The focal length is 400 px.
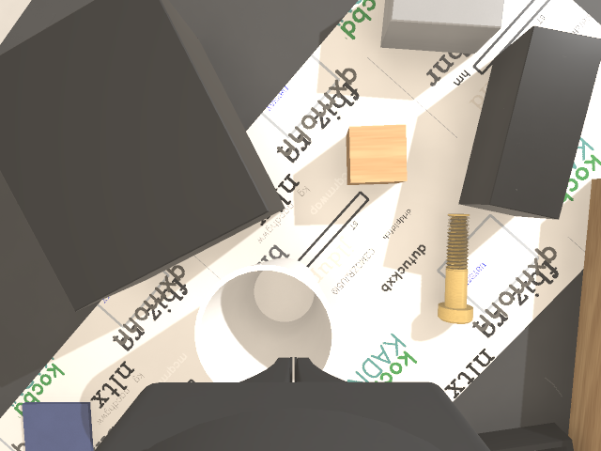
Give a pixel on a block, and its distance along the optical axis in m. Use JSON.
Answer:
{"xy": [531, 124], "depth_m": 0.245}

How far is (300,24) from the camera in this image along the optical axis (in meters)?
0.31

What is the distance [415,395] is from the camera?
82 millimetres

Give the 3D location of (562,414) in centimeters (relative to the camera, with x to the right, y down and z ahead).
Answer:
(20.6, 14.9, 31.4)

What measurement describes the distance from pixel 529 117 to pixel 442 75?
81 mm

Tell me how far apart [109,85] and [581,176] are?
0.33 m

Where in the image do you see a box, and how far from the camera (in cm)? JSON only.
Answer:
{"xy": [124, 147], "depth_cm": 22.1}

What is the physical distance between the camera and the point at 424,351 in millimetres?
315

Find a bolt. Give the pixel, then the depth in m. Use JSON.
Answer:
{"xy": [456, 274], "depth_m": 0.290}

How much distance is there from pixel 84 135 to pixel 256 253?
14.7 cm

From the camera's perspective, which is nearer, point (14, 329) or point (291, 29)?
point (291, 29)

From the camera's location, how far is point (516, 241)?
306mm

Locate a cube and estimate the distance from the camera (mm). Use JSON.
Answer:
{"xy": [377, 154], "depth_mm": 270}

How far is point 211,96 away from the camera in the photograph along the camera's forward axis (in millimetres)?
222

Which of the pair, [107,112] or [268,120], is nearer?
[107,112]

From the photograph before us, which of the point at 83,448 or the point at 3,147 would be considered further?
the point at 83,448

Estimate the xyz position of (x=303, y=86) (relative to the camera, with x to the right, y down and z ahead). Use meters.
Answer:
(0.003, -0.107, 0.308)

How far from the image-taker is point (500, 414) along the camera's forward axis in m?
0.32

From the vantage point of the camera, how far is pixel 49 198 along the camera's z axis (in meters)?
0.23

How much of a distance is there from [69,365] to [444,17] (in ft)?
1.27

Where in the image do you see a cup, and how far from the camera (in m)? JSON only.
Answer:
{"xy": [264, 321], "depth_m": 0.305}

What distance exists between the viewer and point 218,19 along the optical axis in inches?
12.20

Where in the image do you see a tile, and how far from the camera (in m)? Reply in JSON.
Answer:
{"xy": [57, 426], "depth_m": 0.332}
